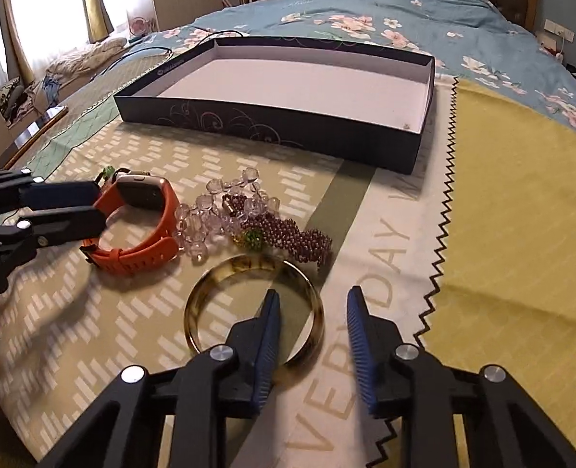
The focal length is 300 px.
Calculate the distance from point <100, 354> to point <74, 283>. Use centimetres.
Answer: 5.6
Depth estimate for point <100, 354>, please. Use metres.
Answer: 0.120
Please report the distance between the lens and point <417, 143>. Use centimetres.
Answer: 15.9
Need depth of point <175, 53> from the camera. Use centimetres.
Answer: 74.4
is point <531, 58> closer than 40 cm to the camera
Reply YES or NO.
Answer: NO
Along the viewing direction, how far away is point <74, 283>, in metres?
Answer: 0.148
